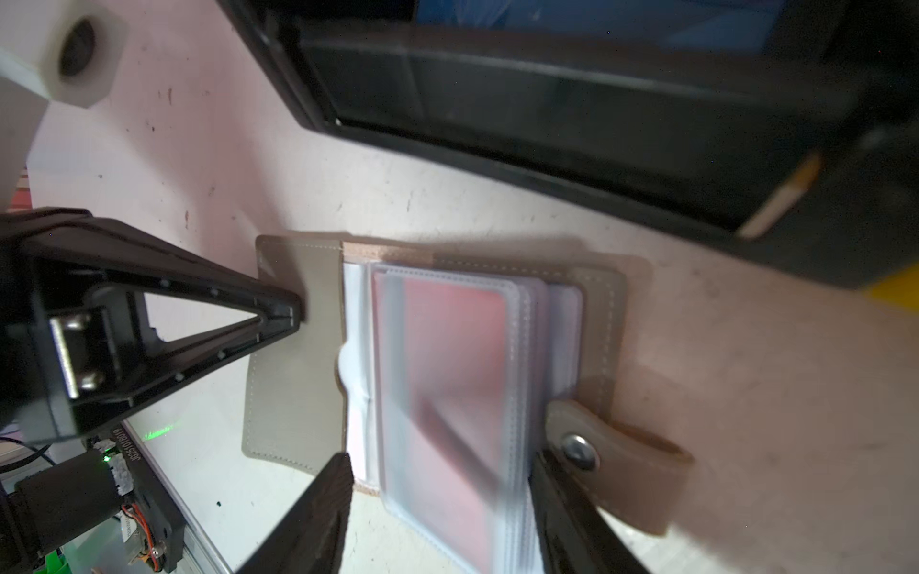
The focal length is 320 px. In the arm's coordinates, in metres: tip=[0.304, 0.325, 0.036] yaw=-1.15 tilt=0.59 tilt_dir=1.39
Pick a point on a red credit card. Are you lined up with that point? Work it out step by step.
Red credit card: pixel (448, 347)
Going straight down, the gripper lands at: (460, 451)
Error right in the image ≈ -0.004 m
Error up in the image ≈ 0.032 m
Image right, in the arm's axes = (cos(yaw), sin(yaw)) = (cos(-1.15), sin(-1.15)) = (0.408, -0.913)
Image up, in the arm's axes = (-sin(yaw), cos(yaw)) = (0.913, 0.408)
Move = error right · image right + error up · image up = -0.004 · (0.408, -0.913) + 0.032 · (0.913, 0.408) = (0.028, 0.017) m
Target = tip + move = (0.304, 0.325) + (0.028, 0.017) = (0.332, 0.342) m
Length of the move = √(0.028² + 0.017²) = 0.033 m
Lined up (within 0.02 m)? 0.033 ≥ 0.02, so no
